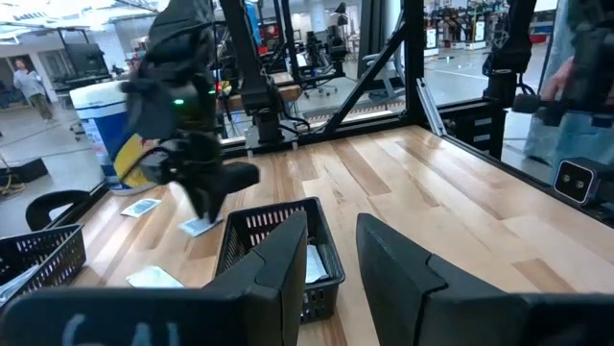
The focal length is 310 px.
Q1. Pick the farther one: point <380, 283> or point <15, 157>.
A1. point <15, 157>

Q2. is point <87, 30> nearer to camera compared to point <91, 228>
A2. no

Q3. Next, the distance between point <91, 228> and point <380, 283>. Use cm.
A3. around 59 cm

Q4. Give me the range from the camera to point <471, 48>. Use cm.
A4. around 387 cm

